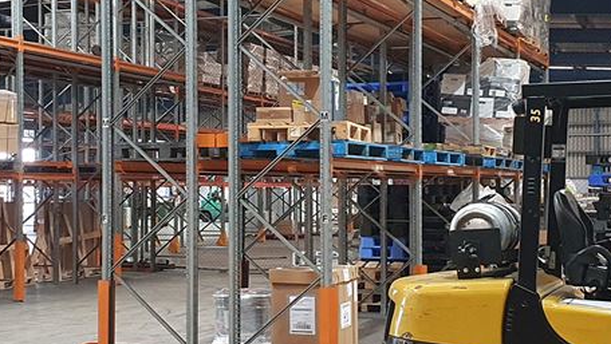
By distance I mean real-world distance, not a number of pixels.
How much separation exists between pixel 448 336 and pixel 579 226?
0.89 meters

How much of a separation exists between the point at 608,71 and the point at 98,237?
2410cm

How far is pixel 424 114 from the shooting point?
14.7 metres

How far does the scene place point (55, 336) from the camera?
11591 millimetres

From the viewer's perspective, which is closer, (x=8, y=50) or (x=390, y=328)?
(x=390, y=328)

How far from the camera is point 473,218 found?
580 cm

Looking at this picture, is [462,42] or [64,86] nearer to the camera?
[462,42]

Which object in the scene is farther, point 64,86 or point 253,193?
point 253,193

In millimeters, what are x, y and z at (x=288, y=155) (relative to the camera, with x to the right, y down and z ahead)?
(-142, -131, 8763)

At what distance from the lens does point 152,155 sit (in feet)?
30.0

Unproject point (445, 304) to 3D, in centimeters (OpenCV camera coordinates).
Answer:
(71, 68, 554)

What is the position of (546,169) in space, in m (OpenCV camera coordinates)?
(1.28, -0.01, 5.84)

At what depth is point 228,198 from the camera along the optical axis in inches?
336

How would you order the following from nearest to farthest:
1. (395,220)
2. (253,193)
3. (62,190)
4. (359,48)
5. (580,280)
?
1. (580,280)
2. (395,220)
3. (359,48)
4. (62,190)
5. (253,193)

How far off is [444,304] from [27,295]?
1160 cm

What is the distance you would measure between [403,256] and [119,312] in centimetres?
376

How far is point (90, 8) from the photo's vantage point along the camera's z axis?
21970 millimetres

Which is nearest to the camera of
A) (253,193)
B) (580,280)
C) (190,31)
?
(580,280)

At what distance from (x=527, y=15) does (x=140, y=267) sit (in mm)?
9150

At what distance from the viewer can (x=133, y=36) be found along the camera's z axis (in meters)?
17.9

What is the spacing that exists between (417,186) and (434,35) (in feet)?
9.67

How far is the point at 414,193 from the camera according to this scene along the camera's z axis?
37.9ft

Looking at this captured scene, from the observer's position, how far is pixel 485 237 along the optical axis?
224 inches
